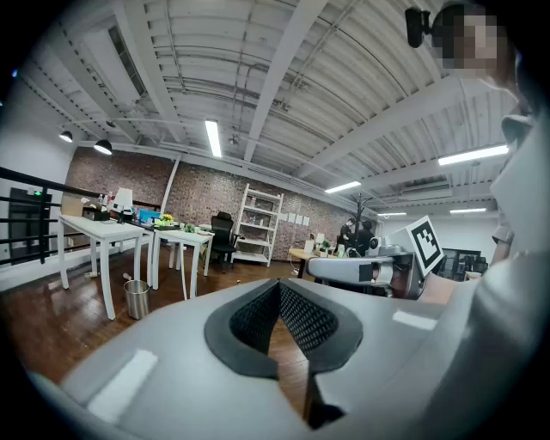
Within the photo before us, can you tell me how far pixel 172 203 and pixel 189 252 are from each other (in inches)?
58.29

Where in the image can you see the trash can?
(137, 299)

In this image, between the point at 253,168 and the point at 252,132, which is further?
the point at 253,168

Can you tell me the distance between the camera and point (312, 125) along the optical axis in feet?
6.850

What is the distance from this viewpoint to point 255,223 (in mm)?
3392

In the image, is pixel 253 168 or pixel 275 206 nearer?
pixel 253 168

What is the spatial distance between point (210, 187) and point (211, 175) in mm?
362

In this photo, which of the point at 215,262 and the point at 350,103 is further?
the point at 215,262

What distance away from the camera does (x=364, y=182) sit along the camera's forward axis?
3.363m

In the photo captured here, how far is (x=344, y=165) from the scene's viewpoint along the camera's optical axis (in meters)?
3.099

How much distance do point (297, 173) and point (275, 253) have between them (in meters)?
2.634

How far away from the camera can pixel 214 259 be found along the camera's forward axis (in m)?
2.747

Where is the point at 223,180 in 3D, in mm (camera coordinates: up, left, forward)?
(1025, 1554, 3588)

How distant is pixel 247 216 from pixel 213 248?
65.09 inches

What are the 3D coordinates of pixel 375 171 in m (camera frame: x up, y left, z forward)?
(1.190, -2.673, 2.884)

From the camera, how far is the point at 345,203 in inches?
193.16

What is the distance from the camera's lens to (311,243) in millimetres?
2265

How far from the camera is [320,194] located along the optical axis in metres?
4.618
